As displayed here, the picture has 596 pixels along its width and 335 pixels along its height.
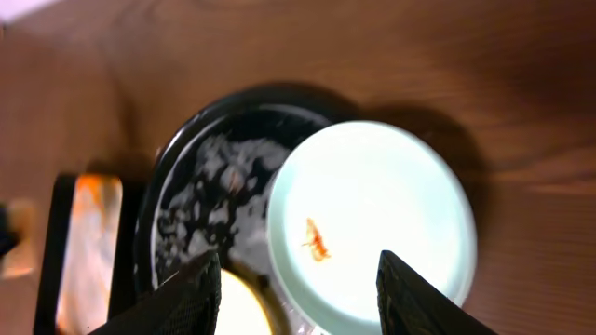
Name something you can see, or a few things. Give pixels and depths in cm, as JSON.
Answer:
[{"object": "smeared mint plate", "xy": [372, 223], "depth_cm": 26.6}]

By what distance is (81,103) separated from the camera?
554 mm

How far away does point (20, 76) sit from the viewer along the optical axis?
0.697 meters

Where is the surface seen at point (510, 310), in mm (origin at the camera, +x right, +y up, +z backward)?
(162, -108, -224)

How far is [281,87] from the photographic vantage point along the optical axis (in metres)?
0.346

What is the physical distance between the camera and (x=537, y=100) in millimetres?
232

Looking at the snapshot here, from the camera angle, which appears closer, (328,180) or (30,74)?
(328,180)

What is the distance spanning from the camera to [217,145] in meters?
0.376

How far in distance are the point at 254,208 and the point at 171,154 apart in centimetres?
14.7

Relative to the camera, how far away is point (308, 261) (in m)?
0.297

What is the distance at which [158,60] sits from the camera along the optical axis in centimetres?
45.9

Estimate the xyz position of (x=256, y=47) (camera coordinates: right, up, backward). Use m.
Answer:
(-0.048, 0.145, -0.371)

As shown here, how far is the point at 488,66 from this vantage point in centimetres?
25.0

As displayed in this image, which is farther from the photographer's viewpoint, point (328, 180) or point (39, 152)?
point (39, 152)

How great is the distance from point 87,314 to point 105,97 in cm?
35.1

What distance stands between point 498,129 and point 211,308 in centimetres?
25.3

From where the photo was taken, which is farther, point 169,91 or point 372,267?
point 169,91

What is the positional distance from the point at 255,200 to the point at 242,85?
0.475 feet
